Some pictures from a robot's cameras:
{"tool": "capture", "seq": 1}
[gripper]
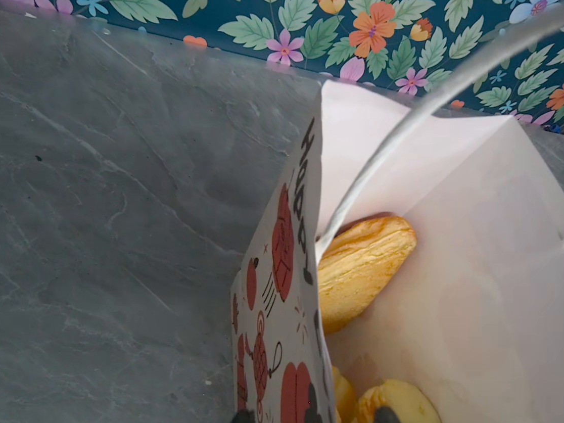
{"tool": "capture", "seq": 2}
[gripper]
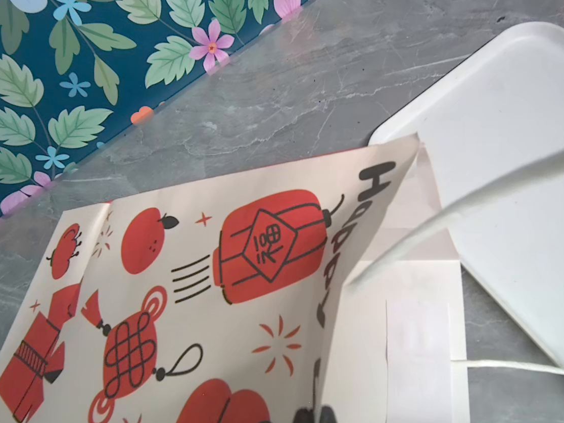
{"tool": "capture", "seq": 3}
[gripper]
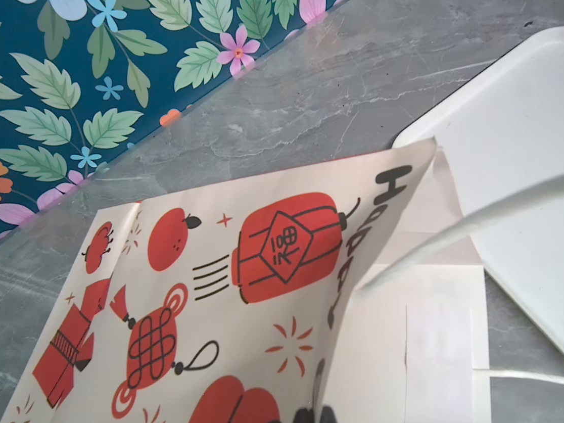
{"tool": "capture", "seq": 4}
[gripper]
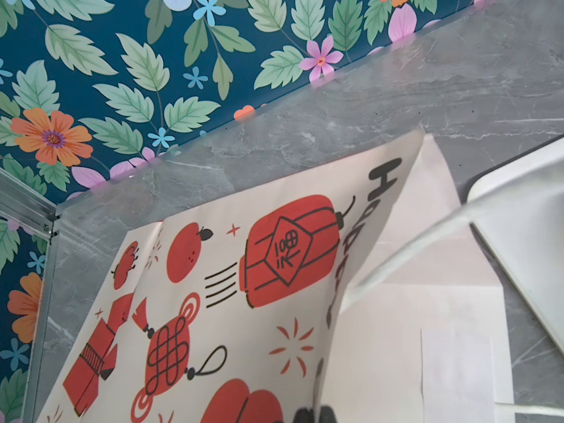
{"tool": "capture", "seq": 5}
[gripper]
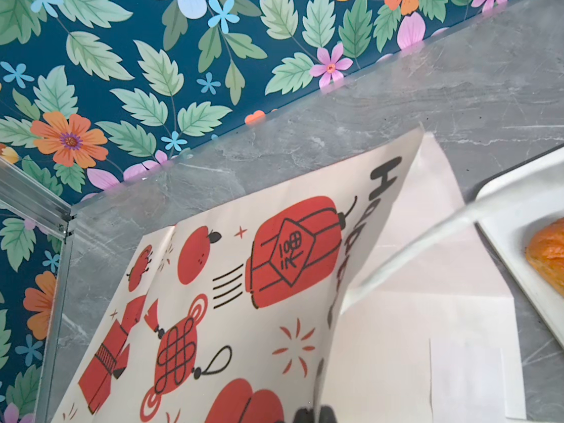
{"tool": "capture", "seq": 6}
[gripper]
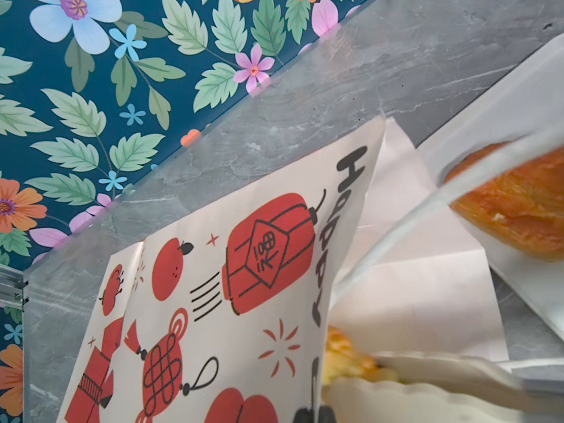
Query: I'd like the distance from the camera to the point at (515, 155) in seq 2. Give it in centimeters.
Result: roughly 27.2cm
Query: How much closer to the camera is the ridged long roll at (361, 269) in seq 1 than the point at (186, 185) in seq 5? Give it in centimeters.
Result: 23.9cm
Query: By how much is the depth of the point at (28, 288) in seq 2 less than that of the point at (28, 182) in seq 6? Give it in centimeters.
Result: 8.2cm
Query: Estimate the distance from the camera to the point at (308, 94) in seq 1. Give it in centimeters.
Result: roughly 52.8cm
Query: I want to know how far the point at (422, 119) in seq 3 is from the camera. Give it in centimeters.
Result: roughly 32.2cm
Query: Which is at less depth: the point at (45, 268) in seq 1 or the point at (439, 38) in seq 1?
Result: the point at (45, 268) in seq 1
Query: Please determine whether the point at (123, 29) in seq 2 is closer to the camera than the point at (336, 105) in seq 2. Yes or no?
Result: no
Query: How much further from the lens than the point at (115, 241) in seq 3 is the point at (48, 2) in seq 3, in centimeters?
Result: roughly 12.3cm
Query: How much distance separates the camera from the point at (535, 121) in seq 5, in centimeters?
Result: roughly 33.8cm
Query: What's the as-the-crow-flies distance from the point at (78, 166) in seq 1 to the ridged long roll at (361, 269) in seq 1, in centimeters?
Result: roughly 30.6cm
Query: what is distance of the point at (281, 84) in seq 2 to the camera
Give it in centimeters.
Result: roughly 42.2cm
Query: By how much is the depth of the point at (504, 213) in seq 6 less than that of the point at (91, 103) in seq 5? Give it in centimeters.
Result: 23.5cm
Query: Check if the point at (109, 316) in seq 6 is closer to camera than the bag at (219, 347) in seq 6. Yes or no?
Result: no
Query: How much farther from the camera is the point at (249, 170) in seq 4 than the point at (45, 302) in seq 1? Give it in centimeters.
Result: 13.0cm
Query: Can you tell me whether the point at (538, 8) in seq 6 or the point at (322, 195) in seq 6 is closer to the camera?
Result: the point at (322, 195) in seq 6
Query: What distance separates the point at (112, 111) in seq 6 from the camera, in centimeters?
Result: roughly 47.2cm
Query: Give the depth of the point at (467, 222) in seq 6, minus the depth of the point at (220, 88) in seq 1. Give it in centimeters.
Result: -20.6cm
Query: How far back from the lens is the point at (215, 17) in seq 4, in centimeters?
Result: roughly 43.1cm
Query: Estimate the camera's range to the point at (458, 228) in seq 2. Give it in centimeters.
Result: roughly 26.1cm
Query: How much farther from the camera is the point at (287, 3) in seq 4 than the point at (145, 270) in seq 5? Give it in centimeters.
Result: 16.4cm
